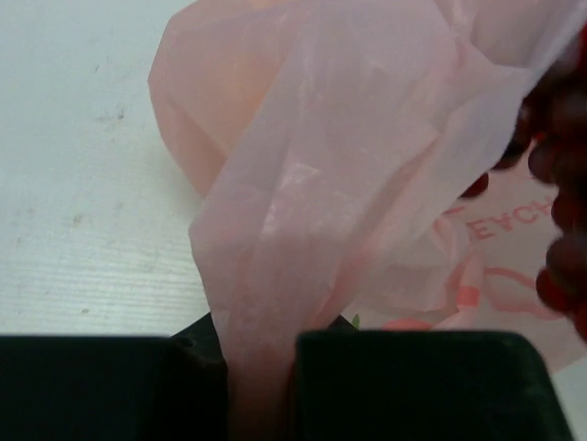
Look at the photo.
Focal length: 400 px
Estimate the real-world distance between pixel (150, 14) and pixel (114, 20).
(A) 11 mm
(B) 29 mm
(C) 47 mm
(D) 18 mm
B
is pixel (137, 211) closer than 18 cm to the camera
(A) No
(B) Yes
A
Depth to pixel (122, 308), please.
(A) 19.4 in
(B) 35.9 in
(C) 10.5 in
C
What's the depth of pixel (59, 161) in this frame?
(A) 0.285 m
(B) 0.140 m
A
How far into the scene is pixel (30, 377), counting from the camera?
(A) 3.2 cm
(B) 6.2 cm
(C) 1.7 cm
A
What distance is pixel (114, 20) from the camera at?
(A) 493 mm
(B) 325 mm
B
